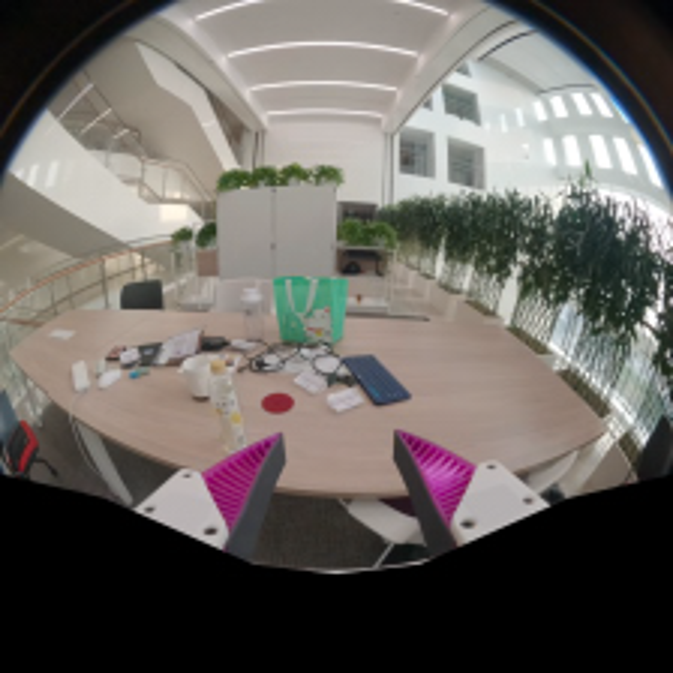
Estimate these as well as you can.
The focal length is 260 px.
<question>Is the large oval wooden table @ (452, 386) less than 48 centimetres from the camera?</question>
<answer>Nope.</answer>
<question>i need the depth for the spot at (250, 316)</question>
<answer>Maybe 100.2 centimetres.</answer>
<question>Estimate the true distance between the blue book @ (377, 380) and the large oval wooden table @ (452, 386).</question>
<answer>Somewhere around 25.1 centimetres.</answer>
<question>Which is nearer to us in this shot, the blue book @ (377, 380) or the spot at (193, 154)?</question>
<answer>It looks like the blue book @ (377, 380) is nearer.</answer>
